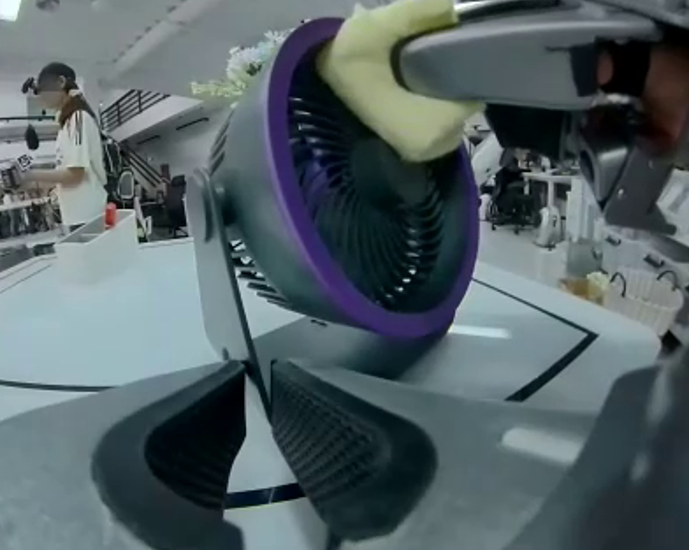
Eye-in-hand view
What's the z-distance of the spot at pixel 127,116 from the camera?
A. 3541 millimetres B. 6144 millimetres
A.
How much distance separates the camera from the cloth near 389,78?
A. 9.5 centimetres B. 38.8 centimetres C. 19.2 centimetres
A.
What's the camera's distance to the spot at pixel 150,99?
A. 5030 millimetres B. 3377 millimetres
B.
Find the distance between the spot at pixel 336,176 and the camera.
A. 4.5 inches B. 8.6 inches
A.
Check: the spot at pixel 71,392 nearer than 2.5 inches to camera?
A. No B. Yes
A.
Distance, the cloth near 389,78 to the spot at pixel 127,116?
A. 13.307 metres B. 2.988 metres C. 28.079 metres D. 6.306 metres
D.
